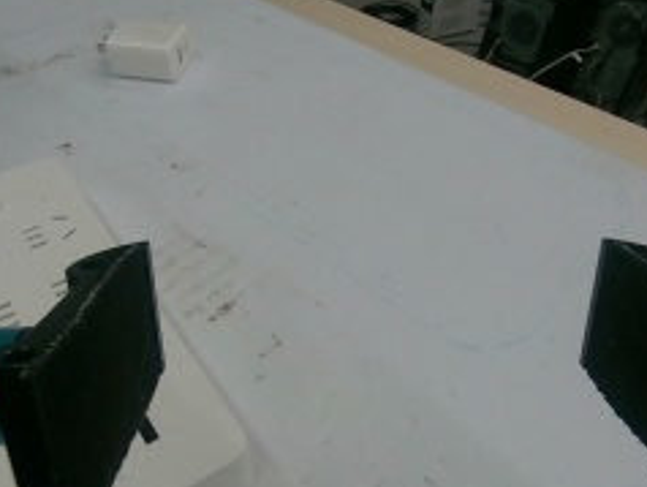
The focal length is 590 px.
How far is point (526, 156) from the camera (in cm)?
37.9
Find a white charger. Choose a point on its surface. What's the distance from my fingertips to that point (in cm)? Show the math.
Where the fingertips would meet: pixel (372, 344), depth ≈ 11.2 cm
White charger: pixel (148, 47), depth ≈ 41.6 cm
Forward = object depth - fingertip depth = 41.6 - 11.2 = 30.4 cm
Right of the fingertips ≈ -13.4 cm
Down from the fingertips ≈ -19.1 cm
Total distance = √(forward² + right² + down²) = √(30.4² + (-13.4)² + (-19.1)²) = 38.3 cm
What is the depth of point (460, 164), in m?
0.372
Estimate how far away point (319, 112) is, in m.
0.409
